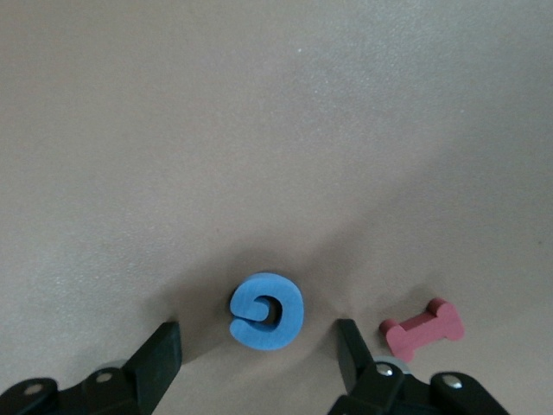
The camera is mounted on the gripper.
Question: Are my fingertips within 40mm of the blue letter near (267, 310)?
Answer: Yes

